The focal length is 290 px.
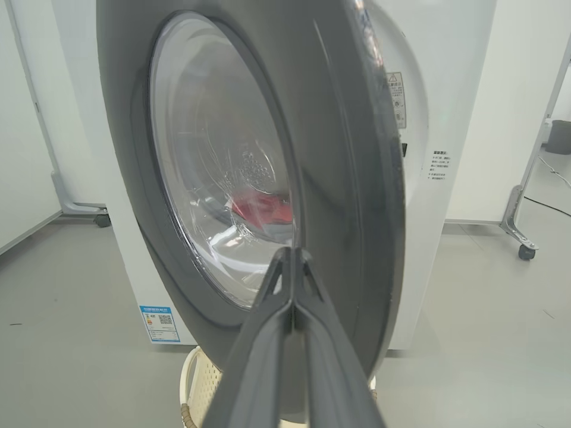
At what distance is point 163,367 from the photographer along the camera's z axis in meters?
0.63

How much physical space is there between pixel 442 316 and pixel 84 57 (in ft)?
3.08

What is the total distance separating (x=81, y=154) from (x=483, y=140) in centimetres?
151.3

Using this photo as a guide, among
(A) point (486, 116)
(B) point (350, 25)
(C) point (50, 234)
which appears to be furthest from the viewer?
(C) point (50, 234)

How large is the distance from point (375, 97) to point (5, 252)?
1.46 metres

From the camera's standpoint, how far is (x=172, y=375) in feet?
2.00

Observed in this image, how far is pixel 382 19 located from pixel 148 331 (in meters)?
0.72

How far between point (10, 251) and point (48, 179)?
0.30 m

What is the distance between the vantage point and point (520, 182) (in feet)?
3.47

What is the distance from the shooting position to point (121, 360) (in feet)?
2.12

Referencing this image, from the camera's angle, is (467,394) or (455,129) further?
(467,394)

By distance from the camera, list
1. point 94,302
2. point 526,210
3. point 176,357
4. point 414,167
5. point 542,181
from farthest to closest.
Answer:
point 542,181
point 526,210
point 94,302
point 176,357
point 414,167

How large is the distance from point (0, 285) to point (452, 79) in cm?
129.7

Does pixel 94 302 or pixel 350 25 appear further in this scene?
pixel 94 302

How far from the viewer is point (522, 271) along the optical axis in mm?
944

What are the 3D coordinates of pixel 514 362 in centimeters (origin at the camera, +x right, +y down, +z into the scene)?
(52.5, 34.2, 61.3)

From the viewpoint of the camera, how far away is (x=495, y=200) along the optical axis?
1099 mm

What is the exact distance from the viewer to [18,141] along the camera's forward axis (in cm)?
102.1

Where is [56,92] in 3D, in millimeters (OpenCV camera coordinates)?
(-822, -437, 1061)

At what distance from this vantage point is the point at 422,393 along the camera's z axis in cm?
55.3

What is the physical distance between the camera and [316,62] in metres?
0.11

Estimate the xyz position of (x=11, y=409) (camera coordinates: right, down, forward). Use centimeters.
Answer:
(-53.5, 38.0, 53.2)

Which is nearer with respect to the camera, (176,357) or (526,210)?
(176,357)
